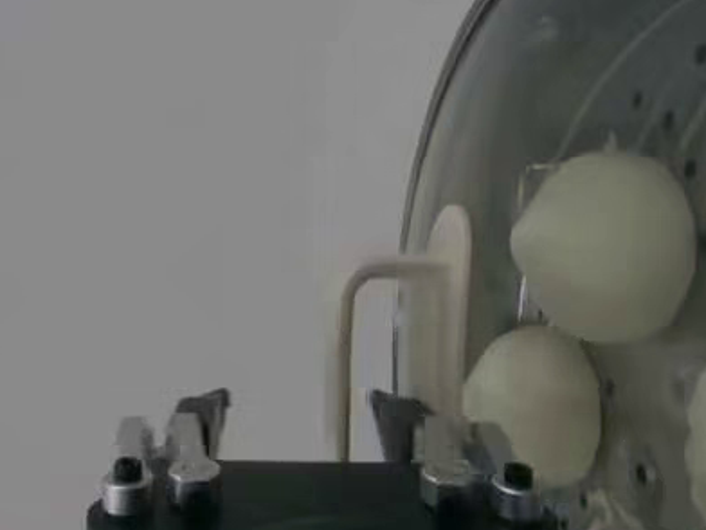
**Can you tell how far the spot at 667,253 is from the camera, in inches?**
9.3 in

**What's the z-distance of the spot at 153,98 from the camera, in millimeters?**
513 mm

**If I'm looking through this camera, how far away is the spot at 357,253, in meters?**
0.532 m

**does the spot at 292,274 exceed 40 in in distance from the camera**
No

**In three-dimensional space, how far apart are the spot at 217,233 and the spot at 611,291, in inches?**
14.2 in

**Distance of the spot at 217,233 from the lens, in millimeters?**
522 mm

